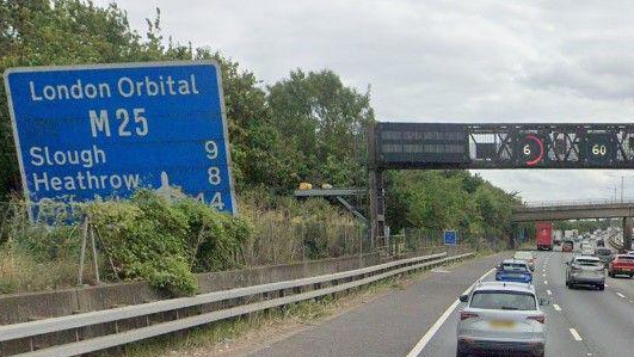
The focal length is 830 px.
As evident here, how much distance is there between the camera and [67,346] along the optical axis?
1005 cm

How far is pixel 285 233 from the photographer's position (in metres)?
21.9

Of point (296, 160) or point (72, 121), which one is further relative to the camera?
point (296, 160)

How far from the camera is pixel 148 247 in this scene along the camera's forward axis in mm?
13689

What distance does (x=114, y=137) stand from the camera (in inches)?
650

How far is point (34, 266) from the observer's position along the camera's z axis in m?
11.1

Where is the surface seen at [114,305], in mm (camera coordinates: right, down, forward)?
(-2801, 1759, 11967)

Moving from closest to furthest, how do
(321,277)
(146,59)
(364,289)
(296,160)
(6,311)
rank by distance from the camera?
(6,311) → (321,277) → (364,289) → (146,59) → (296,160)

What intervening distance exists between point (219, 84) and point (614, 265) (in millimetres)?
40668

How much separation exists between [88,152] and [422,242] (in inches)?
1471

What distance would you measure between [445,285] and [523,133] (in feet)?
33.9

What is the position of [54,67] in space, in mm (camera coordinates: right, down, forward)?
(-4995, -2135, 16457)

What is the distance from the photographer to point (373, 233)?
125 feet

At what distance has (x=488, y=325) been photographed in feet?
43.5

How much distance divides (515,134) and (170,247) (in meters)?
30.6

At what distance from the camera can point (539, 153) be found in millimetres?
41714

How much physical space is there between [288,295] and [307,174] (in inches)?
1560

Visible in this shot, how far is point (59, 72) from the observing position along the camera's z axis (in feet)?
53.7

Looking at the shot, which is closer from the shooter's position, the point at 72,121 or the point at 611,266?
the point at 72,121

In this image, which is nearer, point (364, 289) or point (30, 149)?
point (30, 149)

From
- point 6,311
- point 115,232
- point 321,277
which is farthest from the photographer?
point 321,277

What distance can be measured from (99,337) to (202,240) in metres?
4.81

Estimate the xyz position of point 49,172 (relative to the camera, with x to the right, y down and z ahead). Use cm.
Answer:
(-513, -12, 1667)
